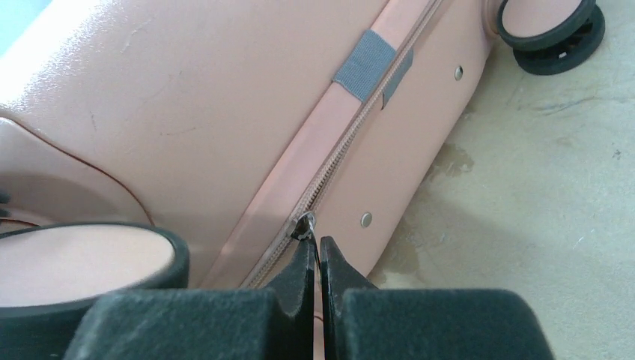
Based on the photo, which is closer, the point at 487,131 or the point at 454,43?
the point at 454,43

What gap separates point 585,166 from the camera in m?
0.185

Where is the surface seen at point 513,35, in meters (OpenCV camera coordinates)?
(0.121, -0.095, 0.206)

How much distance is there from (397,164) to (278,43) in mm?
102

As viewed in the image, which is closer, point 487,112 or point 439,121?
point 439,121

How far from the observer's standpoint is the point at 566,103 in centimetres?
21.0

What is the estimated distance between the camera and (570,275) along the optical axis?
0.535 feet

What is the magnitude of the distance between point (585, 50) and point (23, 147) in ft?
0.989

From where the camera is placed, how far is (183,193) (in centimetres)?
12.8

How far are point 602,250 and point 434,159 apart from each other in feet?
0.388

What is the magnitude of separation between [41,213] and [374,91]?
0.142 m

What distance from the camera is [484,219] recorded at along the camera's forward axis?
20.5 cm

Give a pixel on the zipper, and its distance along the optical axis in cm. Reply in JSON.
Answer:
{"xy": [352, 139], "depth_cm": 16.0}

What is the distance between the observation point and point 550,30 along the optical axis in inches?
7.67

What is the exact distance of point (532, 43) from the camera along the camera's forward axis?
0.662ft

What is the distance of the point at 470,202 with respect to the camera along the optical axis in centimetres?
21.6

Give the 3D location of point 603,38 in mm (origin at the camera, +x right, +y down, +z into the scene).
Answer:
(189, -99, 218)

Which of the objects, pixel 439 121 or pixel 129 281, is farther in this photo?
pixel 439 121
